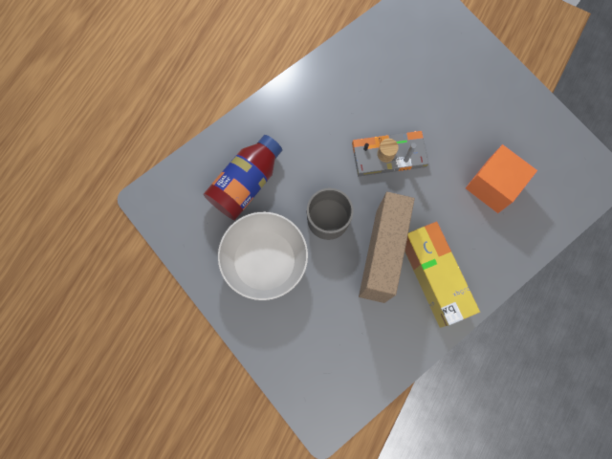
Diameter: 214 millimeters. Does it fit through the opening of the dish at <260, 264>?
nope
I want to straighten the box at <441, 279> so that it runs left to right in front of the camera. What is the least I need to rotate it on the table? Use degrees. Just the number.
68
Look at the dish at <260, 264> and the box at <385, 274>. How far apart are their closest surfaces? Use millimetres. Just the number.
68
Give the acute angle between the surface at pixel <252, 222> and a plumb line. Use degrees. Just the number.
22
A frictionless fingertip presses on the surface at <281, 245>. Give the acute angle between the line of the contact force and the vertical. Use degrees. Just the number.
1
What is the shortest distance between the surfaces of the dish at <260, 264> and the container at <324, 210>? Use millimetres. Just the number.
15
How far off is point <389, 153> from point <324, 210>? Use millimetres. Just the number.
105
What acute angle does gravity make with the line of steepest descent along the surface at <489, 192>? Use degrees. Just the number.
0
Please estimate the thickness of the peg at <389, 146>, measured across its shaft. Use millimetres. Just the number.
23
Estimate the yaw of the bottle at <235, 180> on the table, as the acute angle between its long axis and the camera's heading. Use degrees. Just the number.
34
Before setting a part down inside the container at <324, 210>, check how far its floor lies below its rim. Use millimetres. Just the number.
37
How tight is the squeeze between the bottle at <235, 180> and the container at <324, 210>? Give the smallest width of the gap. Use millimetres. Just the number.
58
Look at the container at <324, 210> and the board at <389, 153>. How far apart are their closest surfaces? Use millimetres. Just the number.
41
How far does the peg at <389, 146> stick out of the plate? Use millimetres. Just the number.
23
